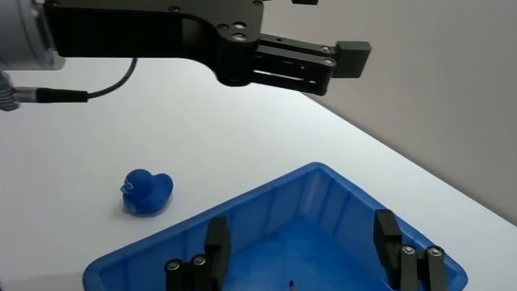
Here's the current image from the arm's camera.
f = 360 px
(1) Find the true width of the small blue duck toy at 145,191. Measure in centimetres.
Solution: Around 4.8 cm across.
(2) Find the depth of the small blue duck toy at 145,191. Measure in centimetres.
Solution: Its depth is about 36.8 cm.
(3) Compute the depth of the box at 274,211 in camera coordinates. Measure in centimetres.
Solution: Roughly 35.1 cm from the viewpoint.
